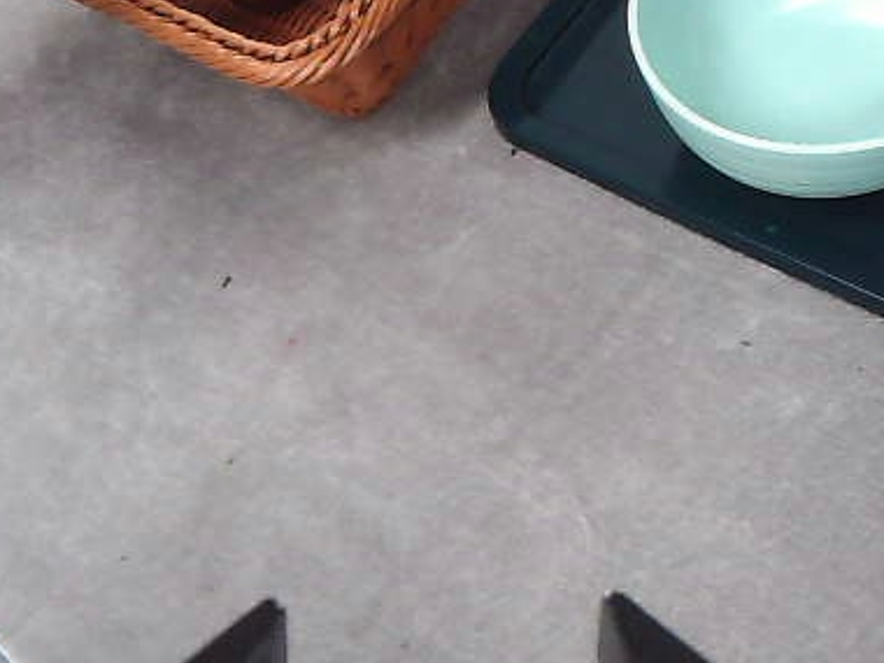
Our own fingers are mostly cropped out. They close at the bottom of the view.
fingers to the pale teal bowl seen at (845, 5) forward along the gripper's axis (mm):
282
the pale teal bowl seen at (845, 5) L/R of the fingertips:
right
